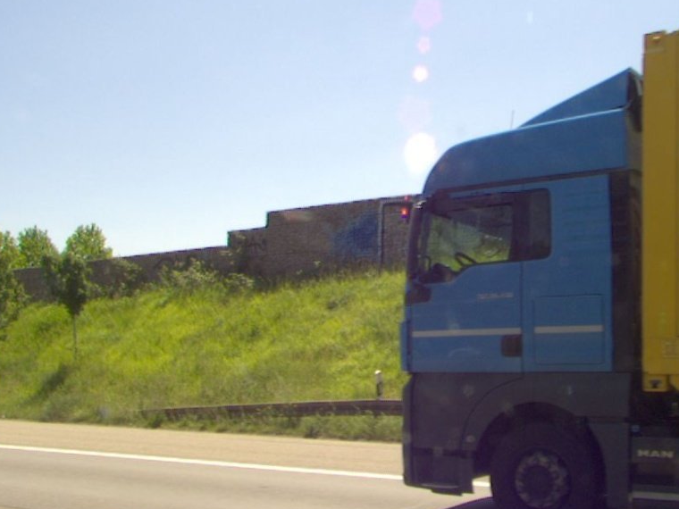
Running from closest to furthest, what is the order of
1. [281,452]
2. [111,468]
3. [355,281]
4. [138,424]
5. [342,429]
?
[111,468] < [281,452] < [342,429] < [138,424] < [355,281]

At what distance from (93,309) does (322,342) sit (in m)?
14.7

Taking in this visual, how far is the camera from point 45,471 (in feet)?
40.1

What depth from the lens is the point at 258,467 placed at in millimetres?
12576

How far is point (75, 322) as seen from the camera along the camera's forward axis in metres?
30.5

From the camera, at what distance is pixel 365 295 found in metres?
26.4

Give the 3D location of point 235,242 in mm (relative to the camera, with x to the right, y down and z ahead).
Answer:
(-3849, -391, 33333)

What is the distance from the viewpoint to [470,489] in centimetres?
748

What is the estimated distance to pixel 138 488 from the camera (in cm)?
1047

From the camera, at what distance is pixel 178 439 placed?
1756cm

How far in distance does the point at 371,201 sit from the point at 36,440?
15086mm

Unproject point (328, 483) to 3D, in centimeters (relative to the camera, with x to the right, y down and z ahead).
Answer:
(-14, 278, 1087)

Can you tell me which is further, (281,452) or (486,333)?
(281,452)

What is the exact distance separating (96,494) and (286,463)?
11.6ft

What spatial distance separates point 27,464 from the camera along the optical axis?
516 inches

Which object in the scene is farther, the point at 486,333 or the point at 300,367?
the point at 300,367

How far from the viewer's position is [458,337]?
7715 millimetres

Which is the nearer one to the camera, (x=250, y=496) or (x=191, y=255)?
(x=250, y=496)

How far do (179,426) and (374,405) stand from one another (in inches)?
210

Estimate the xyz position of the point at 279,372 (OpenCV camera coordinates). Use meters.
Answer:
(-1.62, 3.09, 23.70)

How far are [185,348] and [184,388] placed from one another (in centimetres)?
314

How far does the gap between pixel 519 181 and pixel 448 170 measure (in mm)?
756

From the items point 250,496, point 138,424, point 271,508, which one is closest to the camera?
point 271,508
